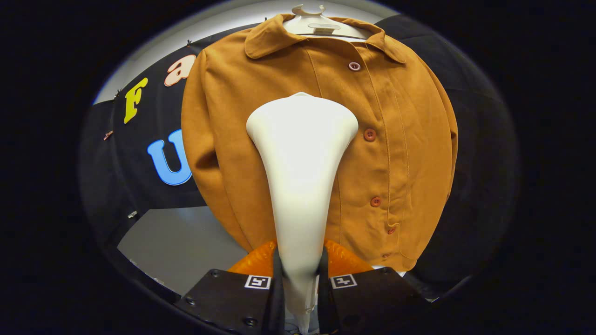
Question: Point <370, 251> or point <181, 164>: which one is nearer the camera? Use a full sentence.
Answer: In the depth comparison of point <370, 251> and point <181, 164>, the closer one is point <370, 251>.

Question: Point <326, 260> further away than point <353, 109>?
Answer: No.

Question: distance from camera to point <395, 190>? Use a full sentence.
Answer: Point <395, 190> sits 181 millimeters from the camera.

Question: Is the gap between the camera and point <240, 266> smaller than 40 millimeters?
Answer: No.

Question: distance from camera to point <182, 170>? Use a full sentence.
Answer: Along the camera's viewing axis, point <182, 170> is 646 millimeters out.

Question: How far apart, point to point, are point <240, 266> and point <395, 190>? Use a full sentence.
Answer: Measured point to point, point <240, 266> and point <395, 190> are 206 millimeters apart.

